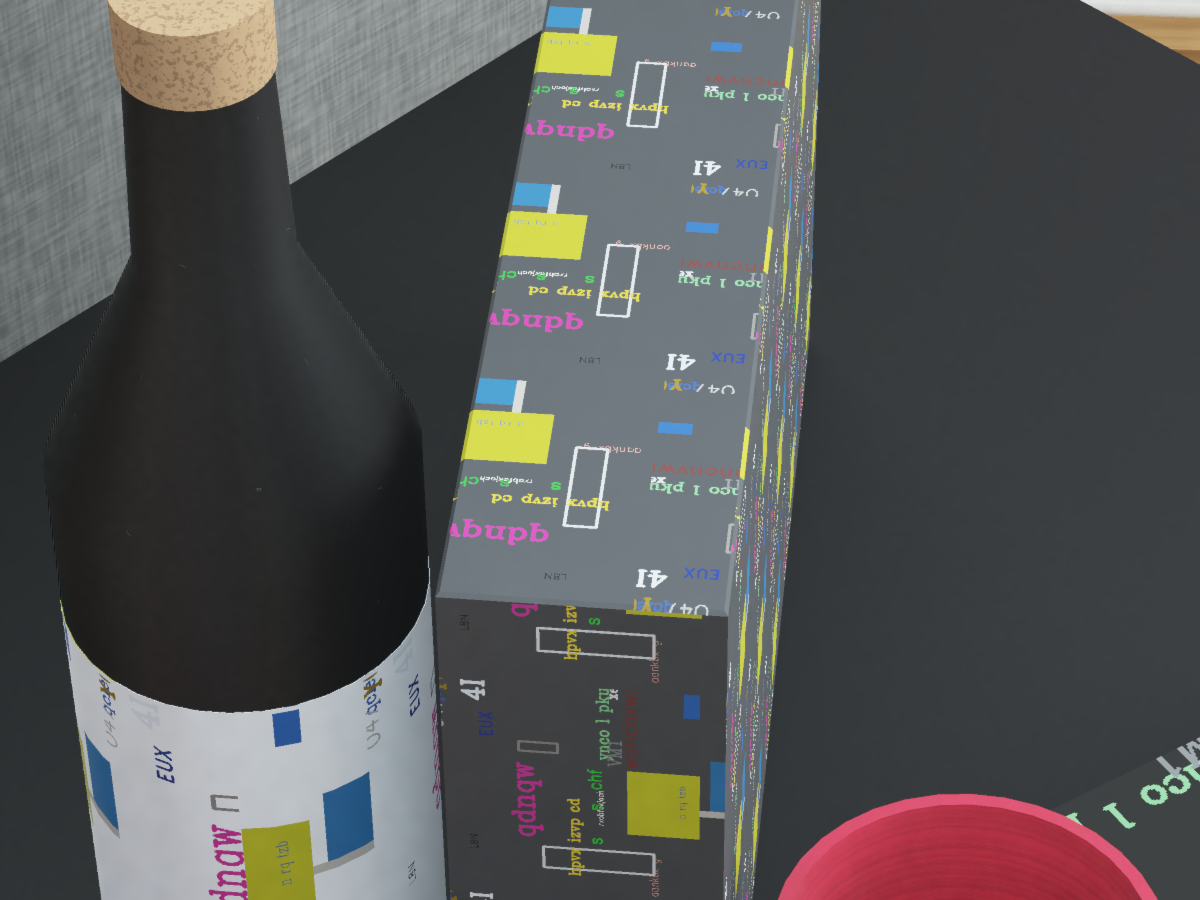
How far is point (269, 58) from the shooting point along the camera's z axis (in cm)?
75.4

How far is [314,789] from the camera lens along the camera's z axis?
2.767ft

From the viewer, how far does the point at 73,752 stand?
1.021 m

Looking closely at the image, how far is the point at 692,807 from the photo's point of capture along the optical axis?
0.811 m

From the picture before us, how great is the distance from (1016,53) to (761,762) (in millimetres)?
321

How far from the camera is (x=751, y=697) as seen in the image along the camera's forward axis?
90.2cm

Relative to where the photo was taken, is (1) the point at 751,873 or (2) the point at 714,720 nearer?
(2) the point at 714,720

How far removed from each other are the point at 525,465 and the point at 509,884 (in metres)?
0.089

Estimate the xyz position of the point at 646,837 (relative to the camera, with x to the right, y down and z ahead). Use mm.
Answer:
(9, 77, 818)

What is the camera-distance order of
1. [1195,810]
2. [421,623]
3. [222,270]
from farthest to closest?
[1195,810]
[421,623]
[222,270]

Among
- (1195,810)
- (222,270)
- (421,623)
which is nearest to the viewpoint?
(222,270)

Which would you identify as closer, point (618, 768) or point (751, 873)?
point (618, 768)

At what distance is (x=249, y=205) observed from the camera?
0.768 meters

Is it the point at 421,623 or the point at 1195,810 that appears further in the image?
the point at 1195,810

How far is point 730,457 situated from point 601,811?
7.5cm

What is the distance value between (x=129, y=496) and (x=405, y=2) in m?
0.409

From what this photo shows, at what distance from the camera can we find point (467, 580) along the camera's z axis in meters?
0.780

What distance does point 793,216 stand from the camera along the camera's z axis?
3.162 ft

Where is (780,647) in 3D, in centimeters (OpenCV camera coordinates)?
(4.6, 5.0, 104.6)

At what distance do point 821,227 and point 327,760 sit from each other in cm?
37.1

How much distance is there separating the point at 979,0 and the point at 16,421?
0.329m

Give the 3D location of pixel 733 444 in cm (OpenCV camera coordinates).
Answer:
(2.6, -0.1, 80.7)

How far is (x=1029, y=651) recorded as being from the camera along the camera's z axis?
1.044 metres
